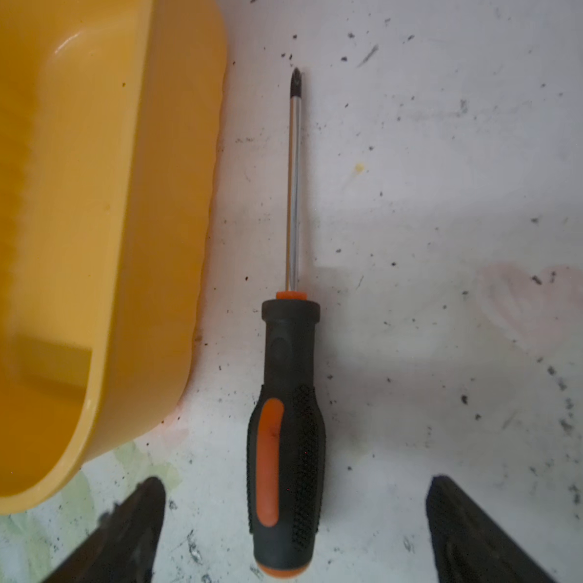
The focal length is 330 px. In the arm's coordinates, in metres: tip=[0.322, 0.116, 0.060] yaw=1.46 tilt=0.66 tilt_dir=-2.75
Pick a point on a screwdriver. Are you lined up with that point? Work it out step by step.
Screwdriver: at (287, 425)
Going straight down, the gripper lands at: (321, 456)
Gap right in the image ≈ -0.010 m
Gap up in the image ≈ 0.011 m
Image right, in the arm's axes = (cos(yaw), sin(yaw)) = (cos(1.46), sin(1.46)) = (0.111, 0.994)
Image up, in the arm's axes = (-sin(yaw), cos(yaw)) = (-0.994, 0.111)
Move = gap right × image right + gap up × image up = -0.010 × (0.111, 0.994) + 0.011 × (-0.994, 0.111) = (-0.012, -0.009) m
New position = tip + move = (0.322, 0.116) + (-0.012, -0.009) = (0.310, 0.107) m
Length of the move = √((-0.012)² + (-0.009)²) = 0.015 m
Lined up (within 0.02 m)? 0.015 < 0.02, so yes
